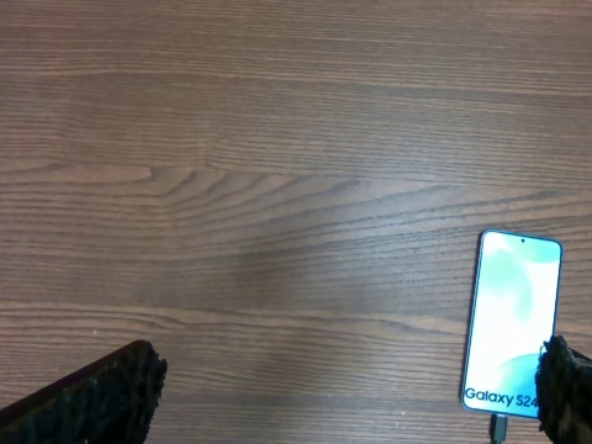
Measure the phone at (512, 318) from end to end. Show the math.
Actual span ≈ 15.6 cm
Edges: (500, 414), (523, 236)
Apparent span = √((523 - 500)² + (414 - 236)²) = 179 px
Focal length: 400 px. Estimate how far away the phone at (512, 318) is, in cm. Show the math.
Distance = focal length × actual span / apparent span = 400 × 15.6 / 179 = 34.9 cm
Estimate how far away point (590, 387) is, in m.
0.079
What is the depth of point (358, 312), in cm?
35.5
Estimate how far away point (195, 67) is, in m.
0.369
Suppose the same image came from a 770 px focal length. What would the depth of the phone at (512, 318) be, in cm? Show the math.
Distance = focal length × actual span / apparent span = 770 × 15.6 / 179 = 67.1 cm
